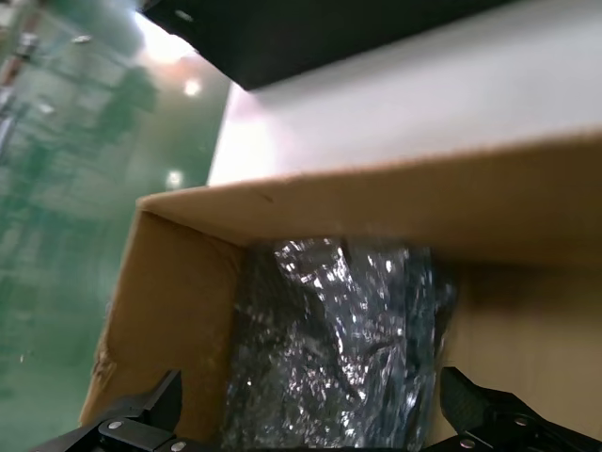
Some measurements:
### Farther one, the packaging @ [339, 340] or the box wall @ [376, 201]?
the packaging

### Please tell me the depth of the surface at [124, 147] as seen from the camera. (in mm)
about 2793 millimetres

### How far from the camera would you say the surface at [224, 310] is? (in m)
about 0.309 metres

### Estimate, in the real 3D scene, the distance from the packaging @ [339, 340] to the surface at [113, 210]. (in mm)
about 2689 millimetres

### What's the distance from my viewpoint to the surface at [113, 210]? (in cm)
about 258.2 centimetres

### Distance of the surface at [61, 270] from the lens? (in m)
about 2.816 metres

